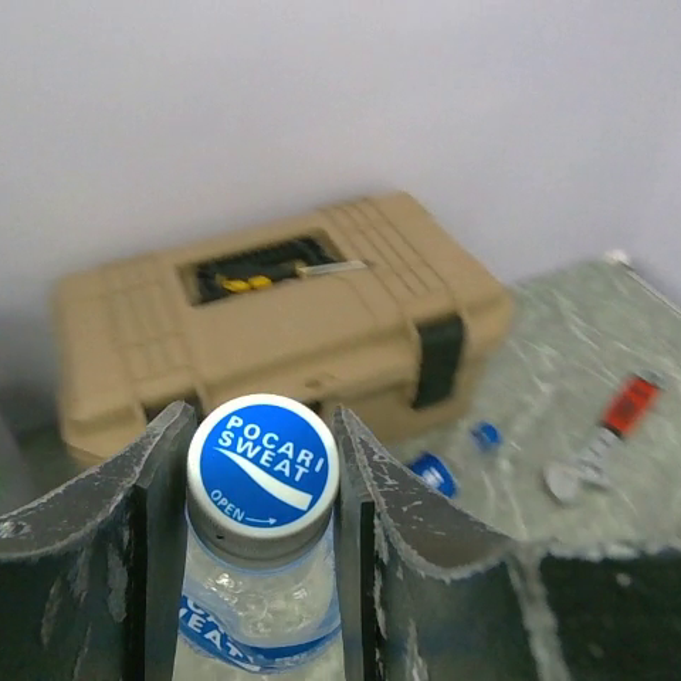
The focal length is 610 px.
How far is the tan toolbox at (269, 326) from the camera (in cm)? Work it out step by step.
Actual size ≈ 43.7 cm
Opposite edges: (60, 343), (511, 307)
Apparent size = √((511 − 60)² + (343 − 307)²) = 452 px
Depth = focal length × actual size / apparent size = 610 × 43.7 / 452 = 59.0 cm
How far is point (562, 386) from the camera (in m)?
0.775
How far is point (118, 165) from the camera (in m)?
0.611
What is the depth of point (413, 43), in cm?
63.4
